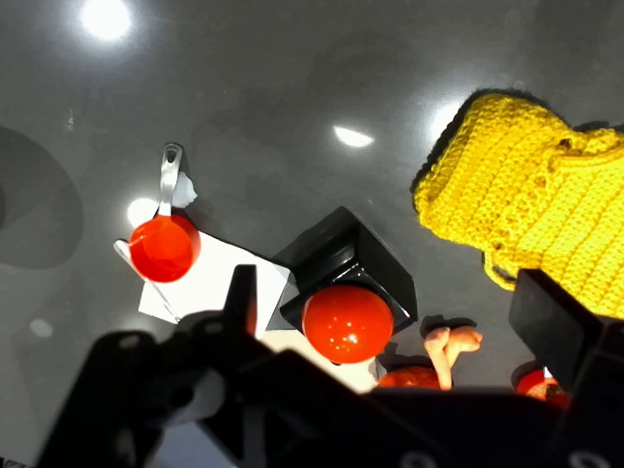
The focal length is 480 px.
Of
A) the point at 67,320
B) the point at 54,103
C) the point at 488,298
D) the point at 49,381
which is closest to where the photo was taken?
the point at 54,103

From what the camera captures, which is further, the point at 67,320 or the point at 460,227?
the point at 67,320

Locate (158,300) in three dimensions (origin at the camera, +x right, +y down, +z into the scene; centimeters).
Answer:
(-19.1, 8.3, 59.0)

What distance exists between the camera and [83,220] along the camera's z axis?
21.43 inches

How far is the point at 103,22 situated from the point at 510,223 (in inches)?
16.60

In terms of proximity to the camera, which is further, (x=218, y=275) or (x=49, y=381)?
(x=49, y=381)

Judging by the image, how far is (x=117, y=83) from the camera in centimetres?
46.4

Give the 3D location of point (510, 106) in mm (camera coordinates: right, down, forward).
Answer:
(170, -109, 412)

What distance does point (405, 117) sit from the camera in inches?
17.67

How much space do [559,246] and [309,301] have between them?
0.238 meters

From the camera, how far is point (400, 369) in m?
0.589

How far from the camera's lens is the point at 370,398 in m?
0.090

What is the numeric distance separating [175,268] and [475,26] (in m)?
0.373

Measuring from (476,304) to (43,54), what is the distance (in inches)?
20.40

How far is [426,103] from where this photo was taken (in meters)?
0.440

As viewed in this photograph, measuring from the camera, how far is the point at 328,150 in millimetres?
474

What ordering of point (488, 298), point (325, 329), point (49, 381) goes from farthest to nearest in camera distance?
point (49, 381) > point (488, 298) > point (325, 329)

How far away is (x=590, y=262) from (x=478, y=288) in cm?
12.0

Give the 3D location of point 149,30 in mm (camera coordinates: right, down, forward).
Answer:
(-150, -188, 438)

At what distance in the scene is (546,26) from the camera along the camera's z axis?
0.398 metres

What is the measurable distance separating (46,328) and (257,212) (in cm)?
35.6

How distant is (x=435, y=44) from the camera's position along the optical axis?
41.6 centimetres

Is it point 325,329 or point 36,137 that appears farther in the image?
point 36,137
